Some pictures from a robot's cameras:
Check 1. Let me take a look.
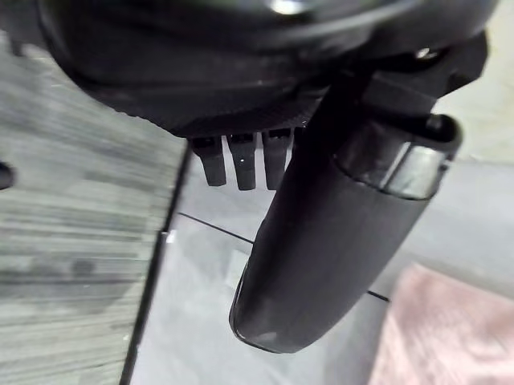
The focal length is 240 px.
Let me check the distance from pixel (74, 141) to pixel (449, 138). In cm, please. roughly 77.2 centimetres
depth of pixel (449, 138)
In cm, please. roughly 4.8 centimetres
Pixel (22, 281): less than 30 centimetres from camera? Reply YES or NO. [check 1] NO
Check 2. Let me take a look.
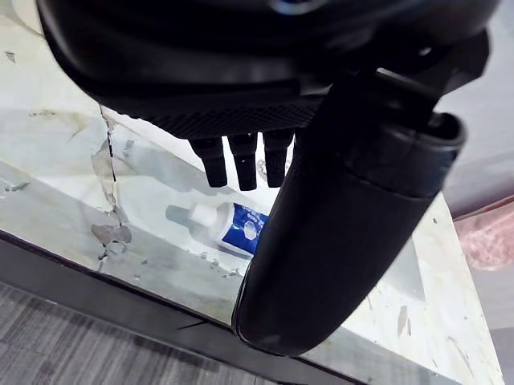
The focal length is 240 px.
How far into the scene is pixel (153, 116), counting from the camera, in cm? roughly 6.9 centimetres
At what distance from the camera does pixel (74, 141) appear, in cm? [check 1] roughly 60.4 centimetres
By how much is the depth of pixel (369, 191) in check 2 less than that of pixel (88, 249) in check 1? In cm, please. 63.1 centimetres
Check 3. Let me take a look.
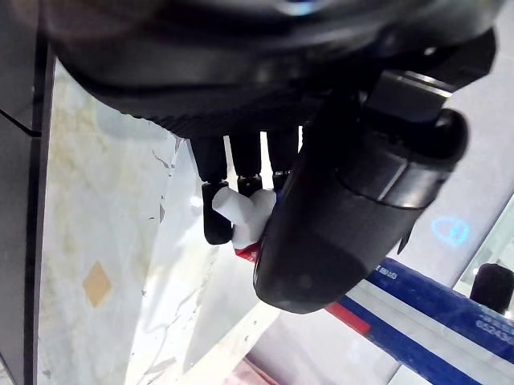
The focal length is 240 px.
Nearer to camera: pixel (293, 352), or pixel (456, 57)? pixel (456, 57)
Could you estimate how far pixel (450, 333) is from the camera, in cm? roughly 7.4 centimetres
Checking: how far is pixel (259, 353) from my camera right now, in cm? roughly 74.3 centimetres
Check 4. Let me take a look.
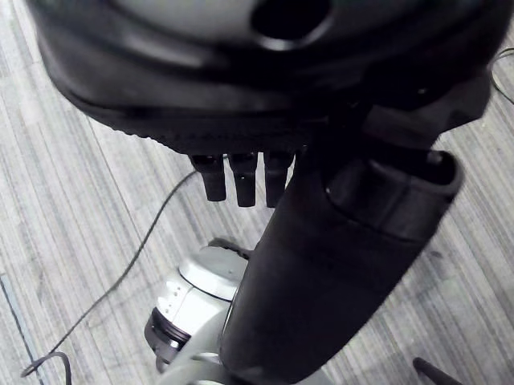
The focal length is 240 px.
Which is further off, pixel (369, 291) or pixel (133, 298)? pixel (133, 298)
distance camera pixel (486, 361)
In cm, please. roughly 61.9 centimetres
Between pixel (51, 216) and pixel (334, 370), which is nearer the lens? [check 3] pixel (51, 216)
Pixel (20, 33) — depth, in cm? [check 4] roughly 66.7 centimetres
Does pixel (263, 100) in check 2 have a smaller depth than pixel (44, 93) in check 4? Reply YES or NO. YES
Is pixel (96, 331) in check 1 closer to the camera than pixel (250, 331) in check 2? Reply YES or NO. NO
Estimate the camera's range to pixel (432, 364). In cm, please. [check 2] roughly 33.9 centimetres
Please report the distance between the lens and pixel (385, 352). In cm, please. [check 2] roughly 30.1 centimetres
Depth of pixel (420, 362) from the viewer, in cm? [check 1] roughly 27.7 centimetres
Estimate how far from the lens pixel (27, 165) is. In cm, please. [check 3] roughly 22.7 centimetres
